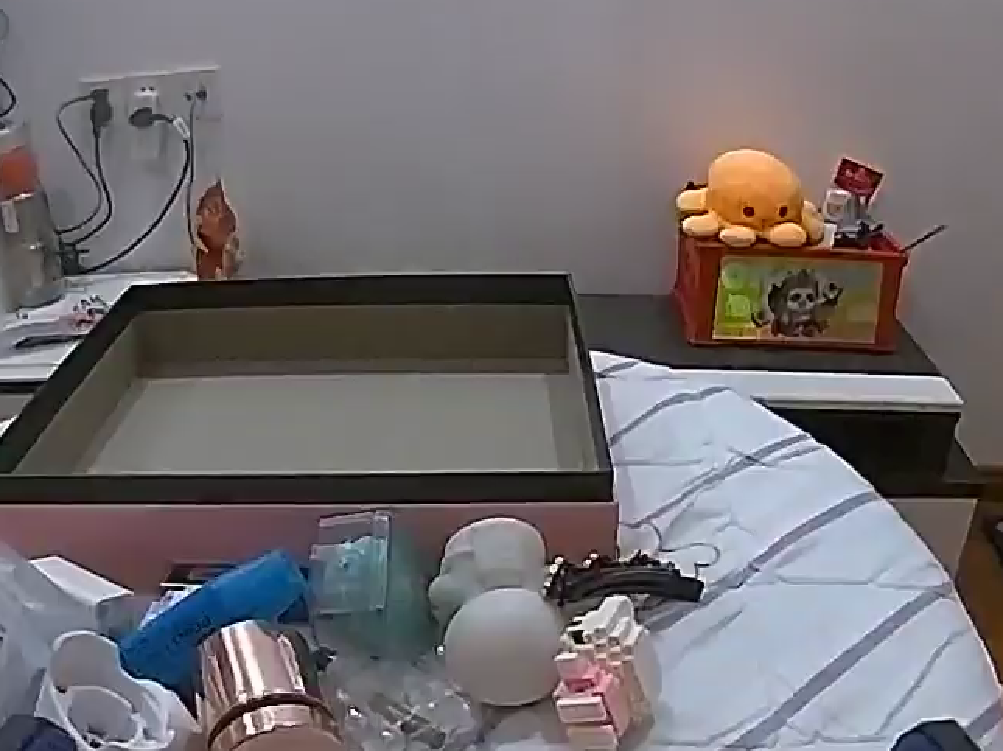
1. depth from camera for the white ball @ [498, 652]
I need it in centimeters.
That's 33.9 cm.
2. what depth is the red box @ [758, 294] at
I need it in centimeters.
About 134.1 cm from the camera.
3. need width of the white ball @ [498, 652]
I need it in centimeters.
Maybe 4.1 cm.
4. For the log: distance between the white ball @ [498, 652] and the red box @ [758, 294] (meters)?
I'd say 1.122 m.
